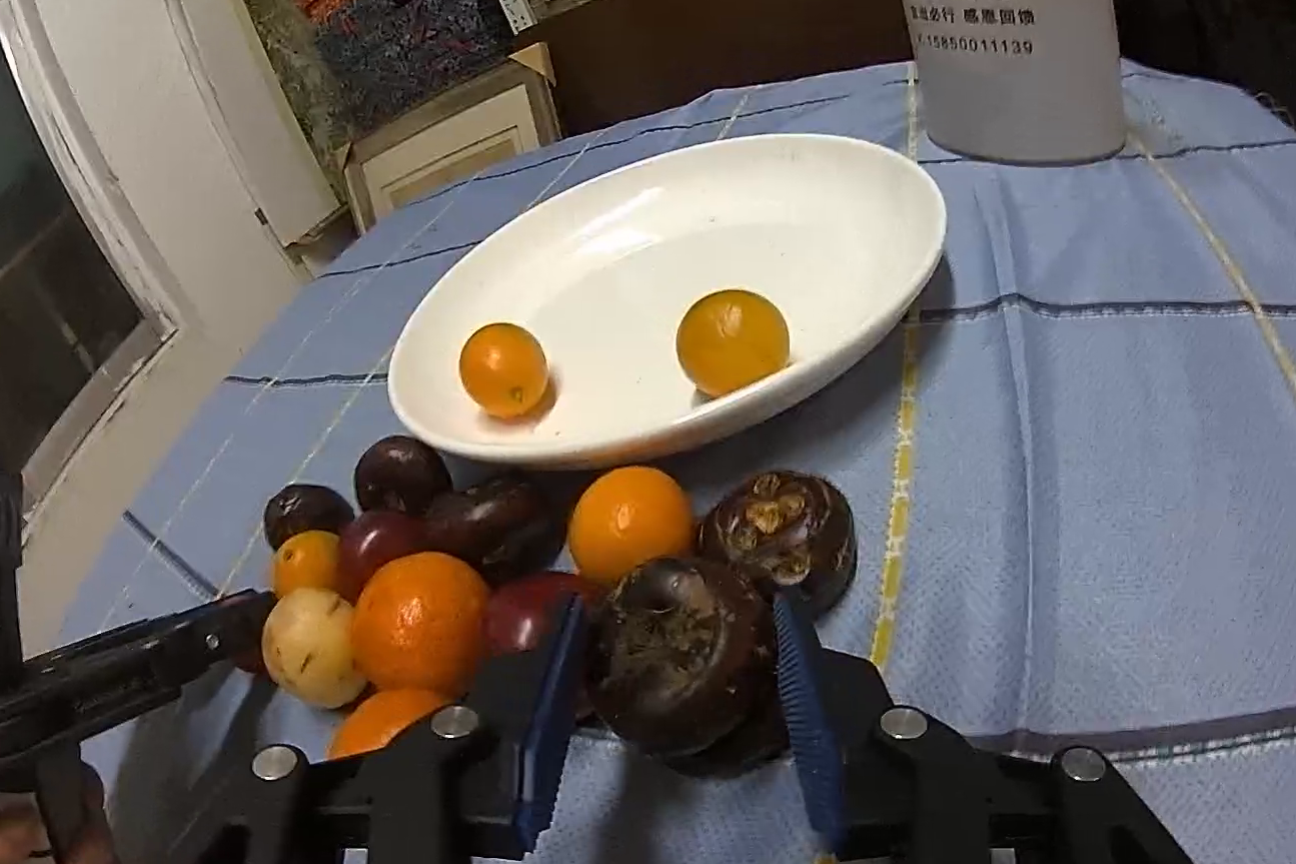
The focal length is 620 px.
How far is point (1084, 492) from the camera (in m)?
0.149
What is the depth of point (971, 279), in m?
0.232
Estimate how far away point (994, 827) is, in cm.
6.1
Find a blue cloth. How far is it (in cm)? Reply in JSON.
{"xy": [1130, 566], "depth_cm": 12.9}
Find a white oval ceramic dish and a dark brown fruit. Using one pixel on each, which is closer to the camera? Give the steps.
White oval ceramic dish: at (830, 227), depth ≈ 28.1 cm
Dark brown fruit: at (786, 526), depth ≈ 15.3 cm
Comparison: 15.3 < 28.1
Answer: dark brown fruit
